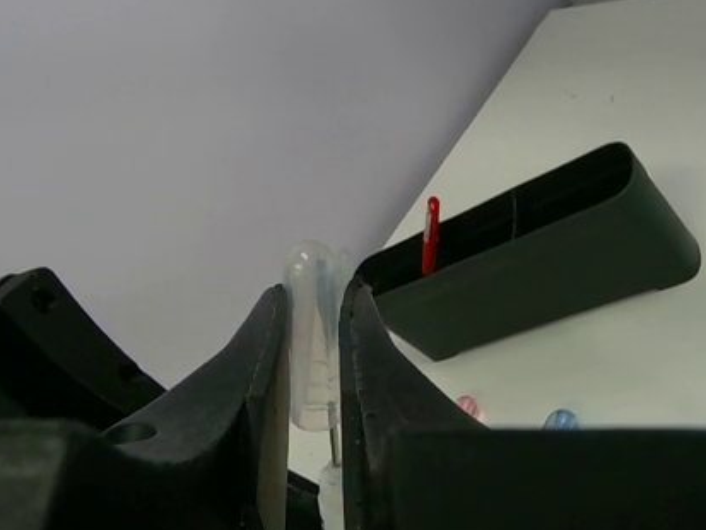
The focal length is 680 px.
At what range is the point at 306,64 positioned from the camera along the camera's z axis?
0.684 meters

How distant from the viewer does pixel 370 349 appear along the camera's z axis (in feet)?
0.350

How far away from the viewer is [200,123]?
25.54 inches

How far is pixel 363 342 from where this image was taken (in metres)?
0.109

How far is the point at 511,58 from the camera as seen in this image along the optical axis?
0.798m

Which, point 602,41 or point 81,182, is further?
point 602,41

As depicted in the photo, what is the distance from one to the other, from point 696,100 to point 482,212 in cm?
20.9

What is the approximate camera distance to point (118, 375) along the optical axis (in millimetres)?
191

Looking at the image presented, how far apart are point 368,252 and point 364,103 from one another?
0.540ft

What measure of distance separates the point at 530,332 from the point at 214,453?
1.582ft

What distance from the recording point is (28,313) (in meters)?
0.180

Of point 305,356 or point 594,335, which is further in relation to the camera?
point 594,335

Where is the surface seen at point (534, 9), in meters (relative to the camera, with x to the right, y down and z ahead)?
(0.220, -0.310, 0.799)

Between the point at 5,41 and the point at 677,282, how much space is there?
1.842ft

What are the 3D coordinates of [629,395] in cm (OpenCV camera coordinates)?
(17.4, 8.2, 43.2)

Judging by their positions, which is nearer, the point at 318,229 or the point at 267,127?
the point at 267,127

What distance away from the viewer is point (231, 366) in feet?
0.326

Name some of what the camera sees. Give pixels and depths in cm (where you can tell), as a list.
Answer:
- pink capsule [469, 407]
- blue capsule [561, 419]
- red pen [431, 233]: 49.9 cm
- black box [546, 255]: 44.6 cm
